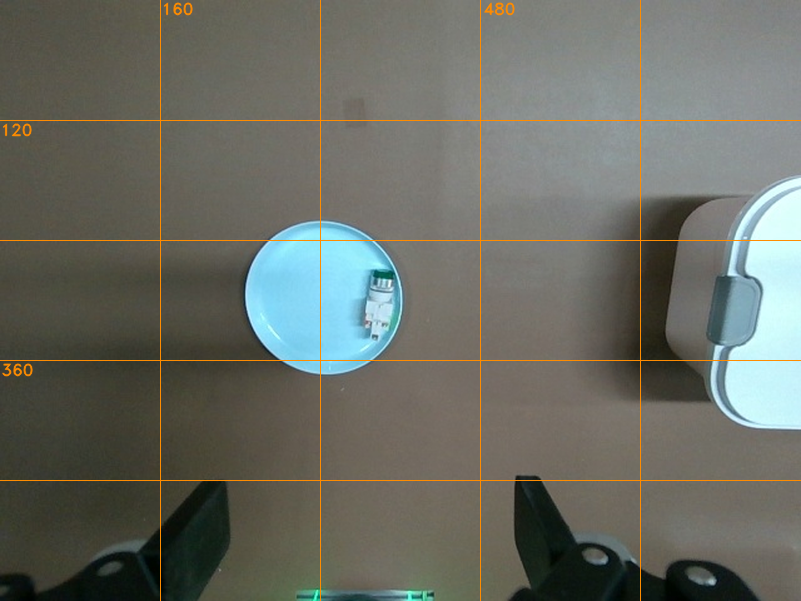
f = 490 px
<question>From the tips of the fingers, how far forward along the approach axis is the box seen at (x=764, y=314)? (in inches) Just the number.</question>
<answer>11.0</answer>
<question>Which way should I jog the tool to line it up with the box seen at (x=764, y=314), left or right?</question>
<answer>right</answer>
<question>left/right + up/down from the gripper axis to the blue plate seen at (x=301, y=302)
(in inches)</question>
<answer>4.6 left and 1.2 up</answer>
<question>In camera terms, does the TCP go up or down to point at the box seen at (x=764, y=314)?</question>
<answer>up</answer>
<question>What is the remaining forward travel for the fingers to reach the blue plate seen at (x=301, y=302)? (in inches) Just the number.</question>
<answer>16.8</answer>
